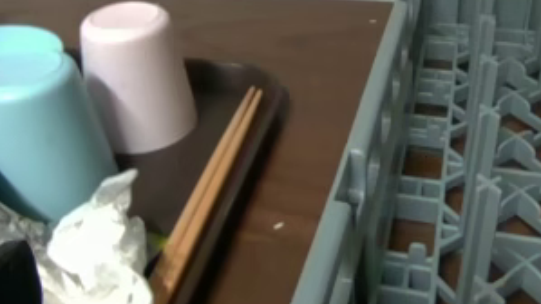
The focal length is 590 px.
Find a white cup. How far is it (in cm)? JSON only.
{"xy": [132, 58], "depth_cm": 35.7}
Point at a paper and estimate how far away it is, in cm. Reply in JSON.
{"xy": [91, 252], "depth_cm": 27.4}
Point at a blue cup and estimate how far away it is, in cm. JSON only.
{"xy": [40, 138], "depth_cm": 30.8}
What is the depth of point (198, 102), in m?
0.442
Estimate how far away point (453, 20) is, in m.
0.496
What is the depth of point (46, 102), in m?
0.305
